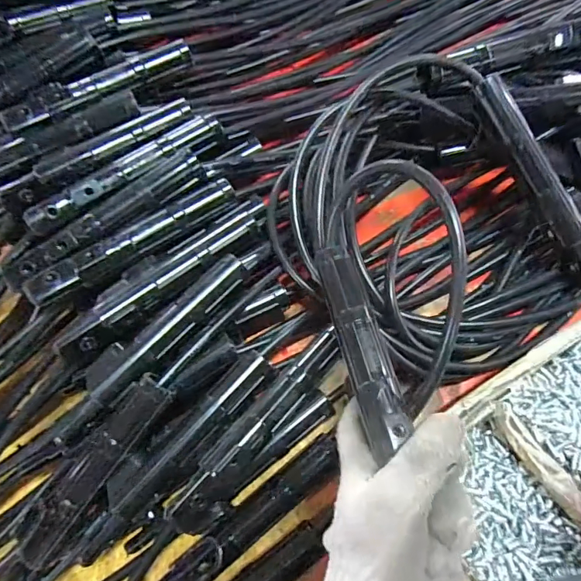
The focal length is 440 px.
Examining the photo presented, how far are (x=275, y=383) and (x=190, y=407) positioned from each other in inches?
2.71

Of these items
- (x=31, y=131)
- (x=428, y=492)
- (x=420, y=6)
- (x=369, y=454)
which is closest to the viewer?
(x=428, y=492)

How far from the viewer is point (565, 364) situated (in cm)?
33.8

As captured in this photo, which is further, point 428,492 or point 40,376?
point 40,376

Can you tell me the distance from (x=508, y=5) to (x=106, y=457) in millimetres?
695

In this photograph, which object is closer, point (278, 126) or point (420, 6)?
point (278, 126)

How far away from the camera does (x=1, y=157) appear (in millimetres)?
448

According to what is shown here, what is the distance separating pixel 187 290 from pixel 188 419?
0.104 metres

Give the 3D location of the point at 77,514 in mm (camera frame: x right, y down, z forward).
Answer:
(-153, 162, 315)

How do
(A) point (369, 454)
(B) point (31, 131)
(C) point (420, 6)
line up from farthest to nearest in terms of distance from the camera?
(C) point (420, 6) > (B) point (31, 131) > (A) point (369, 454)

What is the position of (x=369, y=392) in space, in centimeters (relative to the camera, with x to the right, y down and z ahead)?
(5.1, 6.6, 28.0)

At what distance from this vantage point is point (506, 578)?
0.926ft

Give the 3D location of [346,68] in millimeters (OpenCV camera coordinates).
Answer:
(70, -274, 565)

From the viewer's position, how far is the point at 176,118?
450mm

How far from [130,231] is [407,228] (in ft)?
0.781

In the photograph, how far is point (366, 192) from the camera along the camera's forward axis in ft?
1.461

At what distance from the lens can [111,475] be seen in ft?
1.052

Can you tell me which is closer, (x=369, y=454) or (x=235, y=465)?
(x=369, y=454)

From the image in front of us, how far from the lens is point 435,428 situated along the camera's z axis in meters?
0.249

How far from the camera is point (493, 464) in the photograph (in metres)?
0.309

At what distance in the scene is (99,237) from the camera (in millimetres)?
390

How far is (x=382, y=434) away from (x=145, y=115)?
37.1cm

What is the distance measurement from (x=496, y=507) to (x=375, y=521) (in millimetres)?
124
